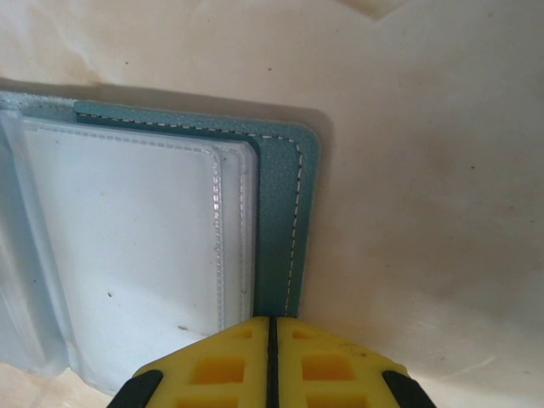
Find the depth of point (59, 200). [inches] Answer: Maybe 3.5 in.
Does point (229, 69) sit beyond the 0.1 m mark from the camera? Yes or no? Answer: No
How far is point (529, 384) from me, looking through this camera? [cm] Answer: Roughly 8.0 cm.
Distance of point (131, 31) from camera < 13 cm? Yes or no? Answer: Yes
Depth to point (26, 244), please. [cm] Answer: Looks like 9.8 cm.
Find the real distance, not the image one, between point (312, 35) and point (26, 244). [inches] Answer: Roughly 3.9 in in a straight line.
